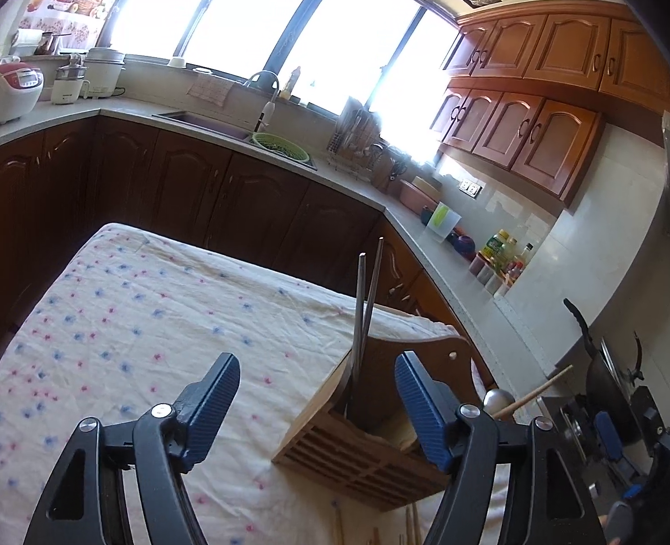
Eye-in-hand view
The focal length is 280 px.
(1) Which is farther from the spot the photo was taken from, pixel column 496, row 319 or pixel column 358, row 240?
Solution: Pixel column 358, row 240
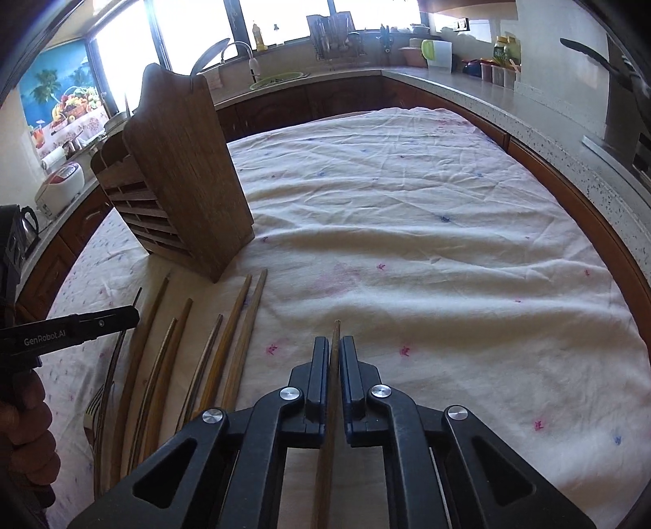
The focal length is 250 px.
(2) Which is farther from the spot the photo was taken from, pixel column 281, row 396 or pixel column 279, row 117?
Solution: Pixel column 279, row 117
